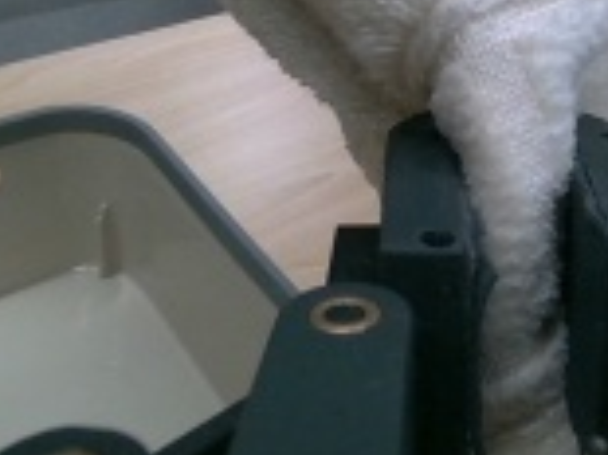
the surface at x=76, y=162 range from camera: 38 centimetres
sensor-to-surface at x=551, y=84 distance: 9 centimetres
the surface at x=598, y=96 camera range: 10 centimetres
est. distance the surface at x=21, y=119 to the surface at x=194, y=284: 10 centimetres
the surface at x=194, y=284 depth from viewpoint: 36 centimetres
closer to camera (the surface at x=307, y=198 vs the surface at x=531, y=237): the surface at x=531, y=237
the surface at x=21, y=119 depth from viewpoint: 36 centimetres
